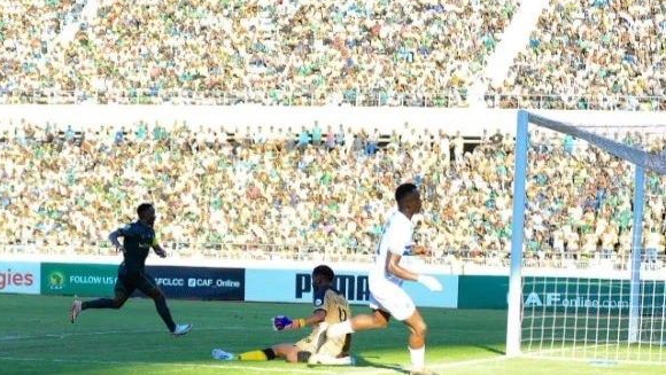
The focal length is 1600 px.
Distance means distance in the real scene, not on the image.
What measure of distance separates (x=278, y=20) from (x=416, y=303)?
15925mm

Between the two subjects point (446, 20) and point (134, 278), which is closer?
point (134, 278)

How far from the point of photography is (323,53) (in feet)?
172

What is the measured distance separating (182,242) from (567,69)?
13079 mm

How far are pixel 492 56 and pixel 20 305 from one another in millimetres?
20504

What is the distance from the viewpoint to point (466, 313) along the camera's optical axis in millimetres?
37861

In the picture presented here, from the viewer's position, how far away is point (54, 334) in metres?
24.3

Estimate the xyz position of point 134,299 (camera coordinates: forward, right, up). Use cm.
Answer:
(4199, -522, -297)

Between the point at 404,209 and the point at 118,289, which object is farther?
the point at 118,289

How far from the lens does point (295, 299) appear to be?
42.6 meters

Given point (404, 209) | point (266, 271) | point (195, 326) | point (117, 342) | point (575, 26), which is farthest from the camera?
point (575, 26)

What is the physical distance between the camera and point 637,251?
948 inches

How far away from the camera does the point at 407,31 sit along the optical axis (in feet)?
173

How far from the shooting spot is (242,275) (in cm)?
4344

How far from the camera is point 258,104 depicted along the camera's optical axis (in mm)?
50162

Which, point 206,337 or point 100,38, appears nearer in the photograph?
point 206,337

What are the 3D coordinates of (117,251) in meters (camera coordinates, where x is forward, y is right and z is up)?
(45.20, -6.11, -1.82)

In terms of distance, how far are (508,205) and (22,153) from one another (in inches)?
627

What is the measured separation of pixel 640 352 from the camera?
2328 centimetres

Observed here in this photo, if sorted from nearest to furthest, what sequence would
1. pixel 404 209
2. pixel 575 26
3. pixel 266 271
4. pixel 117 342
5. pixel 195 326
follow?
pixel 404 209, pixel 117 342, pixel 195 326, pixel 266 271, pixel 575 26

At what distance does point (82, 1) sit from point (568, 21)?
17276 mm

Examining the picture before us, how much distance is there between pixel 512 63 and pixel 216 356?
32739 millimetres

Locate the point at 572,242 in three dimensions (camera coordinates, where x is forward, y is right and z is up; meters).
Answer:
(43.06, 6.41, -1.48)
